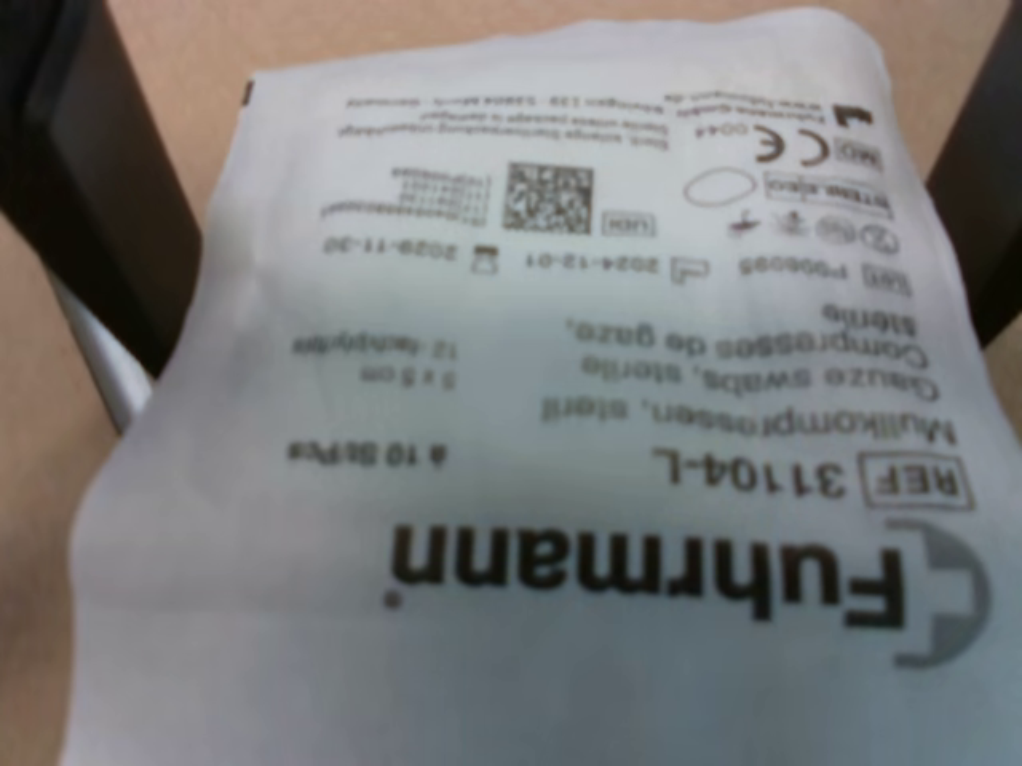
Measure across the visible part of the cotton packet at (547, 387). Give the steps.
Actual size ≈ 6.8 cm
Opposite edges: (157, 387), (989, 387)
Apparent size = 989 - 157 = 832 px
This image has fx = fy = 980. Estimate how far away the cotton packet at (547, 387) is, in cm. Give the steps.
Distance from the camera = focal length · actual size / apparent size = 980 · 6.8 / 832 = 8.0 cm
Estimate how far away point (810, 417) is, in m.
0.076
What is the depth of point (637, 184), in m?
0.093
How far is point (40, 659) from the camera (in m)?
0.092
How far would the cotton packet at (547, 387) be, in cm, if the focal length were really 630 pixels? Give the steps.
Distance from the camera = focal length · actual size / apparent size = 630 · 6.8 / 832 = 5.1 cm
